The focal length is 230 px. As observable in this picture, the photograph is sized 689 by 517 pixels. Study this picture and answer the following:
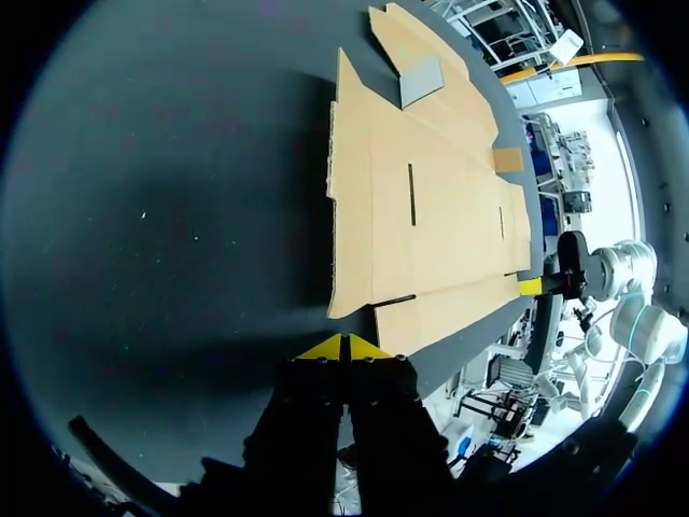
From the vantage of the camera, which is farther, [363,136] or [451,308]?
[451,308]

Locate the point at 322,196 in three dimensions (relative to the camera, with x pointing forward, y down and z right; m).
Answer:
(0.111, -0.028, -0.012)

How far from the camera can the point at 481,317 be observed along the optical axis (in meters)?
0.20

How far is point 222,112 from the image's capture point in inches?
3.22

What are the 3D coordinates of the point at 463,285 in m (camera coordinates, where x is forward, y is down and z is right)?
(0.182, 0.030, 0.104)

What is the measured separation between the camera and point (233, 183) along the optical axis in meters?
0.09

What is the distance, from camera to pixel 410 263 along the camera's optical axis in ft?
0.47

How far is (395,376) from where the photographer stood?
7.2 centimetres

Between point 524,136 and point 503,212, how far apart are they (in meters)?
0.56

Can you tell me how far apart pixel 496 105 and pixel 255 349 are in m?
0.57

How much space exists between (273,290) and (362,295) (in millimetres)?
41

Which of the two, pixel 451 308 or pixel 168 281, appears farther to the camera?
pixel 451 308

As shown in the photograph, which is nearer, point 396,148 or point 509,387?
point 396,148

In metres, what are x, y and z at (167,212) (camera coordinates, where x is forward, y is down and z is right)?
(0.071, -0.016, -0.074)

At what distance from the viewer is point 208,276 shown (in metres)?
0.08

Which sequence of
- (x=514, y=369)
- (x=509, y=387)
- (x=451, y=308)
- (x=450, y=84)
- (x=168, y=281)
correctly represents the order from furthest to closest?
1. (x=509, y=387)
2. (x=514, y=369)
3. (x=450, y=84)
4. (x=451, y=308)
5. (x=168, y=281)

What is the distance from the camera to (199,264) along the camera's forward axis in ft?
0.26

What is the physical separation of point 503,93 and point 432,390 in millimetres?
760

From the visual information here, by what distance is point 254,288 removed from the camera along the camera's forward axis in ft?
0.30

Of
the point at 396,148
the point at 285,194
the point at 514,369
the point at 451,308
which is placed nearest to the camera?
the point at 285,194

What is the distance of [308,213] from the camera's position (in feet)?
0.35

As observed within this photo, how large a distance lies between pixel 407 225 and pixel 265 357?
11.2cm

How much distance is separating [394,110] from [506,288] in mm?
252
